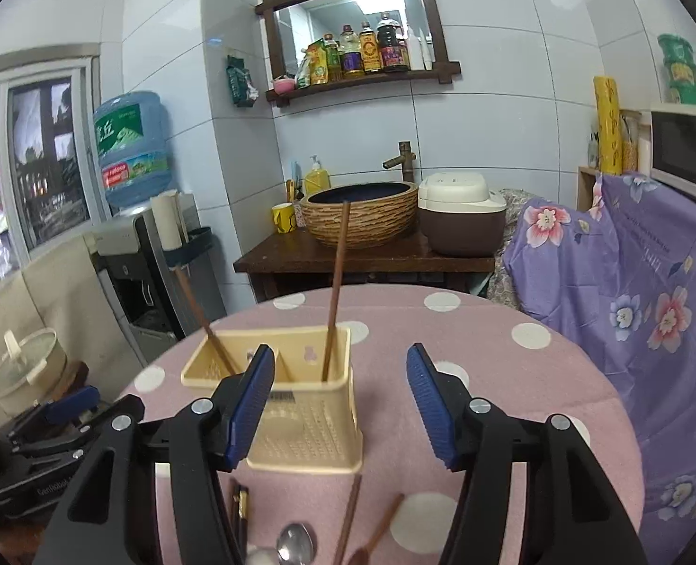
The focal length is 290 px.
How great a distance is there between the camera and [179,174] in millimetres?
877

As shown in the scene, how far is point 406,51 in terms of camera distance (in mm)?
770

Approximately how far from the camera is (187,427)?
0.07m

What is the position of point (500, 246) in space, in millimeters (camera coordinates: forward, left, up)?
(699, -407, 93)

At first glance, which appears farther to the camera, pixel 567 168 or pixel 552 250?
pixel 567 168

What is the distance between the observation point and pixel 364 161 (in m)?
1.10

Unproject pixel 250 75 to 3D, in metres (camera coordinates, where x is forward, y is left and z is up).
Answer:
(0.896, 0.383, 0.820)

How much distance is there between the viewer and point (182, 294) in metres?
0.89

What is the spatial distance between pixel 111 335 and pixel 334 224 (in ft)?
3.18

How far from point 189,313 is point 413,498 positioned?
940 millimetres

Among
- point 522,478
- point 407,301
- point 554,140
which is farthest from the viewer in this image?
point 554,140

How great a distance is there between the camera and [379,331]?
1.616 feet

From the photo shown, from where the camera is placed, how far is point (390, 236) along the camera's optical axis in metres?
0.84

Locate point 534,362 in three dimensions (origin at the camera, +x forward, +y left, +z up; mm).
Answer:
(358, -278, -120)

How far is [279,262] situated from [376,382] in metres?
0.57

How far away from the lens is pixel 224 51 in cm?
72.3

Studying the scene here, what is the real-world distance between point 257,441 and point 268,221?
98.9 centimetres

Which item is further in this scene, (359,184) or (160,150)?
(359,184)

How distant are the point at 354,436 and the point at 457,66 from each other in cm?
114.5

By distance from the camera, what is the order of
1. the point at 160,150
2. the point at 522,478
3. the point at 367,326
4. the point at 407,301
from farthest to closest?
the point at 160,150 → the point at 407,301 → the point at 367,326 → the point at 522,478

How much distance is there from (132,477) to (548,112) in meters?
1.33

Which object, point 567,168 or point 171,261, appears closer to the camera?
point 171,261

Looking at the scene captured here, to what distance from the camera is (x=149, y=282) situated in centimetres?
77.1
